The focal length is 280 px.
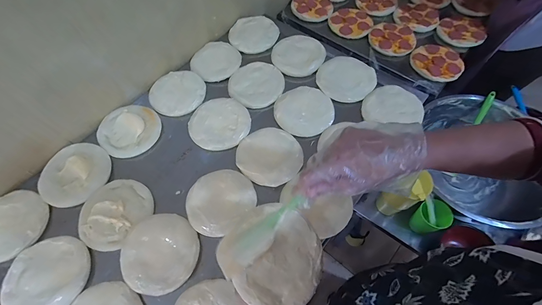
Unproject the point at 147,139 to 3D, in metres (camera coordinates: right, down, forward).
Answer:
(-0.302, -0.032, 0.675)

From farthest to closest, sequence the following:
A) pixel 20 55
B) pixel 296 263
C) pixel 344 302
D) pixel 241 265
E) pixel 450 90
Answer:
pixel 450 90 → pixel 20 55 → pixel 344 302 → pixel 296 263 → pixel 241 265

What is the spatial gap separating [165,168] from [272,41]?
46.8 cm

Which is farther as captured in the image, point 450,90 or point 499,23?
point 450,90

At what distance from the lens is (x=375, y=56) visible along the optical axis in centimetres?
89.0

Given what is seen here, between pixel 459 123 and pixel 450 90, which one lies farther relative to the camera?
pixel 450 90

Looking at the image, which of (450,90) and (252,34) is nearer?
(252,34)

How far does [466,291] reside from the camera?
0.240 metres

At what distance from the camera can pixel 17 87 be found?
1.746 feet

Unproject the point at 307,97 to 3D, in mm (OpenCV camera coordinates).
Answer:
(93, -139, 707)

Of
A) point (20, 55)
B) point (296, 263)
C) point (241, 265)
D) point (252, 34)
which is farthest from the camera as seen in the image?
point (252, 34)

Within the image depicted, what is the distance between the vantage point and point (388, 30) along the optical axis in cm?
92.3

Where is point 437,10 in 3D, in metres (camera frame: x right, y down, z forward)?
(0.586, -0.498, 0.975)

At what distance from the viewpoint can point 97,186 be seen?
0.619 metres

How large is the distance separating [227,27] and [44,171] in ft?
2.050

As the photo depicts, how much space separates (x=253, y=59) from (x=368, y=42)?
40.2cm

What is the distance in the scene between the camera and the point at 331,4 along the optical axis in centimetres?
101.2

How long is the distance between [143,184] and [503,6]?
1128mm

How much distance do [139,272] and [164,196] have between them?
159 millimetres

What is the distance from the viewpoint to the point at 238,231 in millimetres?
375

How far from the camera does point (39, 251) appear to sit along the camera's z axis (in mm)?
542

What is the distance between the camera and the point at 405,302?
11.03 inches

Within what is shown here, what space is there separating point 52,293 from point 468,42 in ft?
4.136
